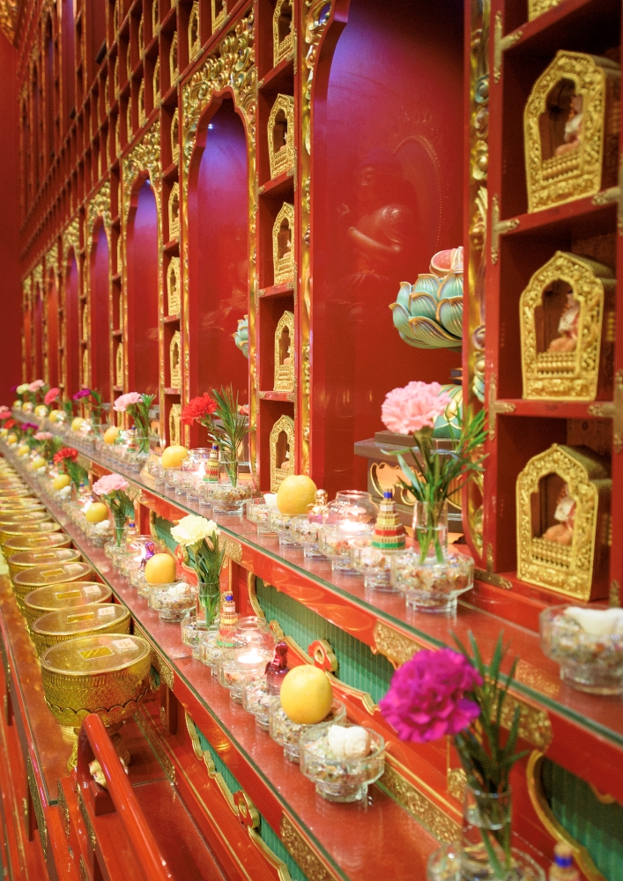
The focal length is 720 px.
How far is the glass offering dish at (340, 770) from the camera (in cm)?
108.4
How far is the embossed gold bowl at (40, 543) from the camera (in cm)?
303.7
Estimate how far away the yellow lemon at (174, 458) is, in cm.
228.9
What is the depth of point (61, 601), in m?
2.301
